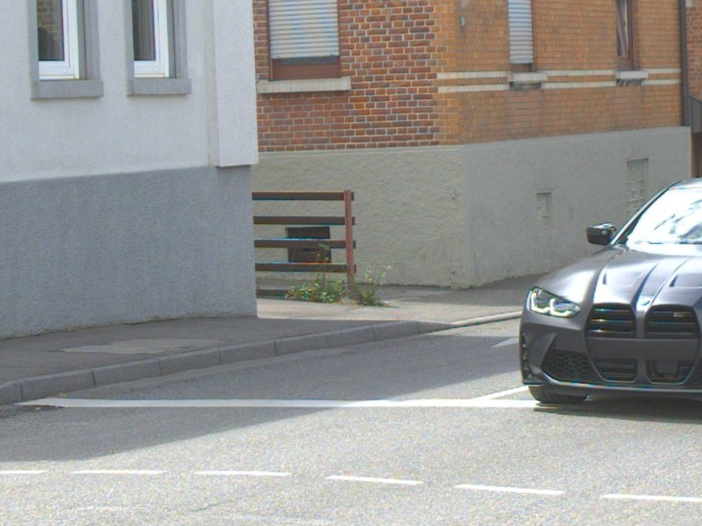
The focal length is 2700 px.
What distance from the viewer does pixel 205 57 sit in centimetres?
2472

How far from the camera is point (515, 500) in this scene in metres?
12.2

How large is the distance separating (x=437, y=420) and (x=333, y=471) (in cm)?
290

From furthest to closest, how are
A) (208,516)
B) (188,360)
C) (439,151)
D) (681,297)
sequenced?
1. (439,151)
2. (188,360)
3. (681,297)
4. (208,516)

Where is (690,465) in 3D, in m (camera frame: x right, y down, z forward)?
(1.71, 1.02, 13.70)

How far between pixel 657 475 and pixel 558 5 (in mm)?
20630

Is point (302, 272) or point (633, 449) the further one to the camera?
point (302, 272)

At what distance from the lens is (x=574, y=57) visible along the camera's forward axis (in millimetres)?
33886

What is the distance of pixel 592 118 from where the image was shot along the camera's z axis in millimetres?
34462

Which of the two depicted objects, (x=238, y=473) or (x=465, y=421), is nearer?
(x=238, y=473)

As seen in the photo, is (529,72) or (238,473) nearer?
(238,473)

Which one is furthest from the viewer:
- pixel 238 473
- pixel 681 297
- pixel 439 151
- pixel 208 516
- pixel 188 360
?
pixel 439 151

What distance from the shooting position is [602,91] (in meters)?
34.9

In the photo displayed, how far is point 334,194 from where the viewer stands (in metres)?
31.9

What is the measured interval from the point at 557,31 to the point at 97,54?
1129cm

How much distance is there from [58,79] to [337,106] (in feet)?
31.6

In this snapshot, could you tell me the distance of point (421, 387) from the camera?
61.4ft

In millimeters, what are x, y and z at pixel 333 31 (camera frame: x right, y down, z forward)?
(-205, -2723, 31872)

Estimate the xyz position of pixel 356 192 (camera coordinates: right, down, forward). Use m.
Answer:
(0.06, -0.83, 31.72)

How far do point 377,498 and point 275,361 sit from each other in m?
9.34

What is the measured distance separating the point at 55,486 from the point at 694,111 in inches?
1033

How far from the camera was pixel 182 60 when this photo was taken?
81.1ft

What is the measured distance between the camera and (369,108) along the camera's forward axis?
31686 mm
